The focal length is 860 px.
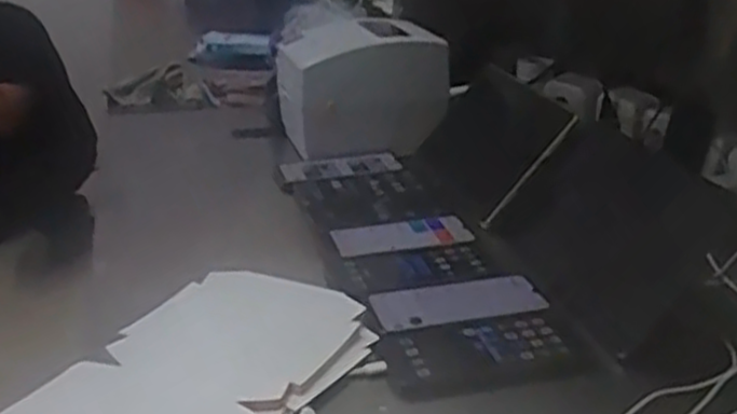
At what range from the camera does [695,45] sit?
1524 mm

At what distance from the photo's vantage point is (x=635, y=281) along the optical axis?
43.14 inches

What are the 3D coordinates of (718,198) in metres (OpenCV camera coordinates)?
(0.423, -0.010, 1.035)

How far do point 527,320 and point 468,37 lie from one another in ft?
2.82

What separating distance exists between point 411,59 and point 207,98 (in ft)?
1.95

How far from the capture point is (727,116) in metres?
1.04

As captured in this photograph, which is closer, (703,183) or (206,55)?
(703,183)

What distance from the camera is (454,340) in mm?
758

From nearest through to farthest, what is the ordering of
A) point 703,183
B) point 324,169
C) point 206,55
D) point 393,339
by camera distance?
point 393,339, point 703,183, point 324,169, point 206,55

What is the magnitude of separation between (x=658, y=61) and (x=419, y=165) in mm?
603

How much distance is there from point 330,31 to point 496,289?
0.55 metres

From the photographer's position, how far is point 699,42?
4.991ft

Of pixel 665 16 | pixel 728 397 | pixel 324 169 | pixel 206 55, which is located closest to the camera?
pixel 728 397

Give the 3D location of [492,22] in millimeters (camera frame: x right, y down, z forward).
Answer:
(222, -331, 1531)

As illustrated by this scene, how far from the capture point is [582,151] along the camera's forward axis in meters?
1.26

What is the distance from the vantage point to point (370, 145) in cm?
123.3

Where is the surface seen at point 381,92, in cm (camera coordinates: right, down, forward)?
(1.8, -16.1, 120.0)

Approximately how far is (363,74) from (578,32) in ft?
1.81

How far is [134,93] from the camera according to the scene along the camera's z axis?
65.01 inches

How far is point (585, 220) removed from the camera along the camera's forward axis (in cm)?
120.7

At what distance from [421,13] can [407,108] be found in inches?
14.05

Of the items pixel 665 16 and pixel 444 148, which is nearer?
pixel 444 148

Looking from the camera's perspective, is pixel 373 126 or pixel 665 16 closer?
pixel 373 126
